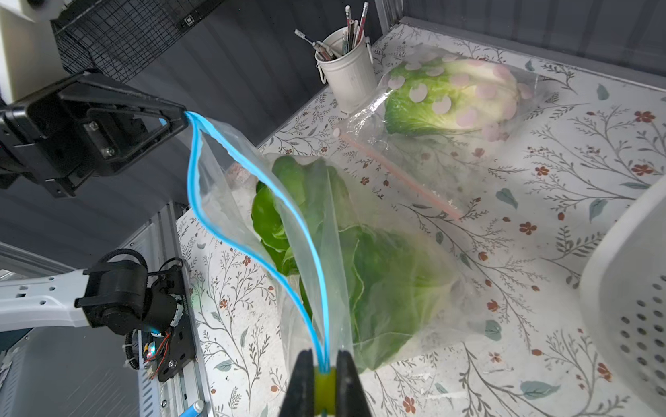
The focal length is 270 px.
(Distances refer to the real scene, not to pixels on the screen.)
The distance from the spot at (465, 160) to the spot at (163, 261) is 0.618 meters.
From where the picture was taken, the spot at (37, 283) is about 0.372 meters away.
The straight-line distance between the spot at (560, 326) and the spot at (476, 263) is 0.093 meters.
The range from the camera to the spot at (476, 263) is 0.333 meters.
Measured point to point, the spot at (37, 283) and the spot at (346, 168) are 0.491 meters apart.
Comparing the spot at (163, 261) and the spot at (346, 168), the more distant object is the spot at (163, 261).
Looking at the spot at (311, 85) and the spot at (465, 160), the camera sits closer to the spot at (465, 160).
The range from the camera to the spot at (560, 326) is 0.273 meters.
